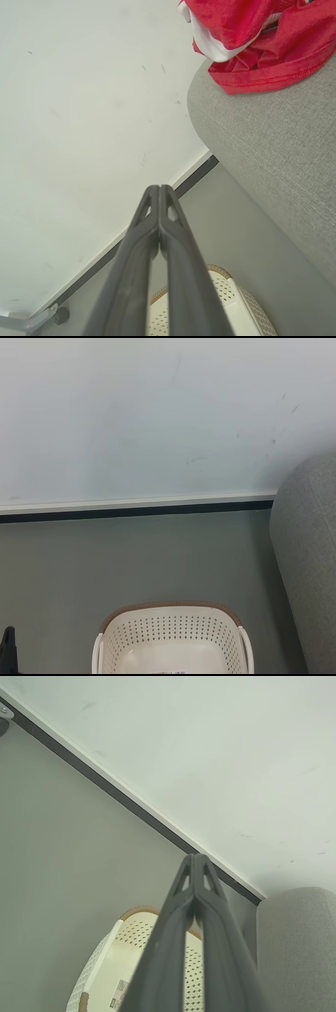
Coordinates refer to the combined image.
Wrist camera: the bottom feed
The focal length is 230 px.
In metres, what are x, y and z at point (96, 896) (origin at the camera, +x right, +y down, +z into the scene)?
(-0.169, 0.126, 0.550)

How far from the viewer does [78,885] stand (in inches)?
21.27

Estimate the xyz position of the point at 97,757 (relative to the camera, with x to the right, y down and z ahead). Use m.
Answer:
(-0.197, -0.245, 0.672)

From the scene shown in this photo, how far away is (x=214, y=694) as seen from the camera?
0.50 metres

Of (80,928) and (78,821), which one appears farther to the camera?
(78,821)

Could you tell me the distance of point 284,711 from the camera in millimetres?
485

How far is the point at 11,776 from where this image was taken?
580 millimetres

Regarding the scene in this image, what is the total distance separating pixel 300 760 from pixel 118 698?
471mm

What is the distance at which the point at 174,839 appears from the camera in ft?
2.55

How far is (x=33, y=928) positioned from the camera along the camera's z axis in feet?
1.46

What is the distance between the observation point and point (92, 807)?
2.221ft

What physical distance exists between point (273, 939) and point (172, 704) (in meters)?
0.66

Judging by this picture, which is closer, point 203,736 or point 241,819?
point 203,736

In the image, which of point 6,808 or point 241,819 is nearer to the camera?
point 6,808

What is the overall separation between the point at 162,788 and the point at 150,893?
307mm

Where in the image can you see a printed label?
(119,993)

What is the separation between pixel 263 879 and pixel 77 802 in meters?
0.66

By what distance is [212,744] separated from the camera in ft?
1.87
